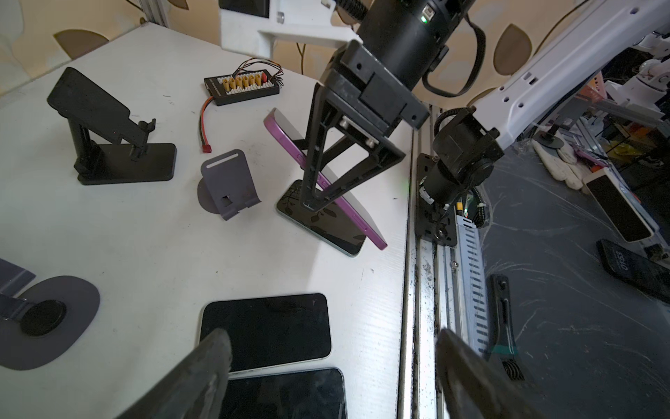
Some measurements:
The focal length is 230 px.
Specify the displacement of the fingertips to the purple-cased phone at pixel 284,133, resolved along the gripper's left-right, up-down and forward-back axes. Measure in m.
Left 0.032 m; up 0.059 m; forward 0.105 m
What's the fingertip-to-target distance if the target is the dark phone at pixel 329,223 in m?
0.274 m
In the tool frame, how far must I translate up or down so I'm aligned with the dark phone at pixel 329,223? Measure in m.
Down 0.095 m
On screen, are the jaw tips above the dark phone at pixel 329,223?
No
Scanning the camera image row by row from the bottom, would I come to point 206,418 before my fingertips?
Yes
